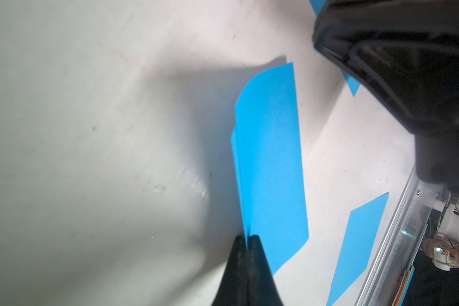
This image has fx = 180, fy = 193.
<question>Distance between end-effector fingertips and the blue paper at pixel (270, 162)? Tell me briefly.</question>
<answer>approx 4.1 centimetres</answer>
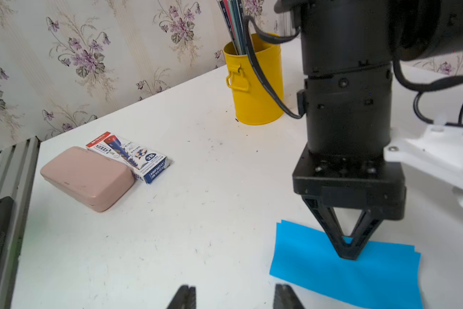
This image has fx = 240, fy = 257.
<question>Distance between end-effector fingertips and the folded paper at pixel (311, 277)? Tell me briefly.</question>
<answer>approx 15.8 centimetres</answer>
